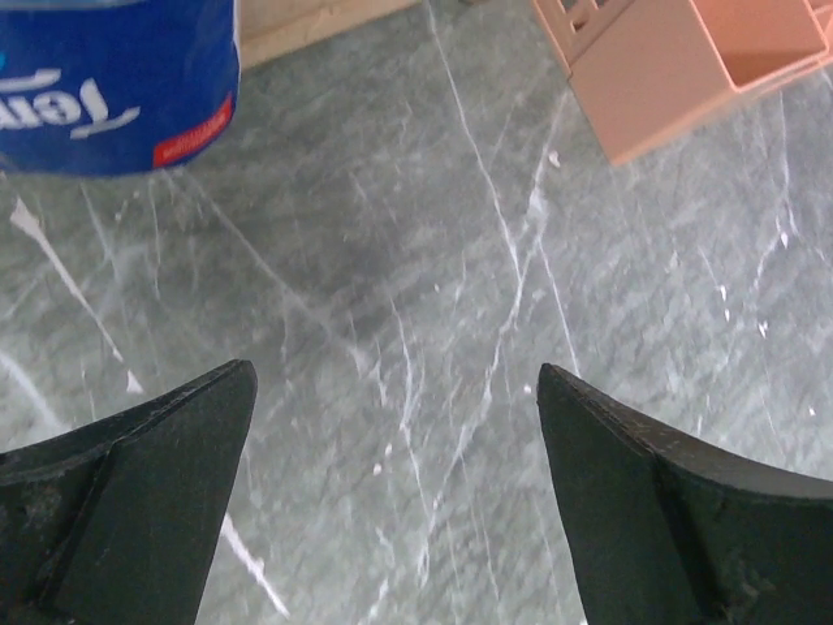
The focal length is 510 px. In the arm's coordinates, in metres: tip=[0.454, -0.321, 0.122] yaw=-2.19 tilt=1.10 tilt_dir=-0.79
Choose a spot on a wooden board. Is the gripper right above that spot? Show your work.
Wooden board: pixel (276, 26)
Going straight down, the gripper lands at: (349, 396)
Error right in the image ≈ -0.048 m
Error up in the image ≈ 0.136 m
Image right, in the arm's axes = (cos(yaw), sin(yaw)) = (cos(-2.19), sin(-2.19)) = (-0.580, -0.814)
Image up, in the arm's axes = (-sin(yaw), cos(yaw)) = (0.814, -0.580)
Move = error right · image right + error up · image up = -0.048 · (-0.580, -0.814) + 0.136 · (0.814, -0.580) = (0.139, -0.040) m
Target = tip + move = (0.454, -0.321) + (0.139, -0.040) = (0.593, -0.361) m
Distance to move = √(0.139² + (-0.040)²) = 0.145 m
Lined up (within 0.02 m)? 0.145 ≥ 0.02, so no
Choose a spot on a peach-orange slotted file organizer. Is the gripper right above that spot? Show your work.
Peach-orange slotted file organizer: pixel (655, 68)
Going straight down, the gripper lands at: (349, 396)
Error right in the image ≈ 0.147 m
Error up in the image ≈ 0.173 m
Image right, in the arm's axes = (cos(yaw), sin(yaw)) = (cos(-2.19), sin(-2.19)) = (-0.580, -0.814)
Image up, in the arm's axes = (-sin(yaw), cos(yaw)) = (0.814, -0.580)
Move = error right · image right + error up · image up = 0.147 · (-0.580, -0.814) + 0.173 · (0.814, -0.580) = (0.056, -0.220) m
Target = tip + move = (0.454, -0.321) + (0.056, -0.220) = (0.510, -0.541) m
Distance to move = √(0.056² + (-0.220)²) = 0.227 m
Lined up (within 0.02 m)? 0.227 ≥ 0.02, so no
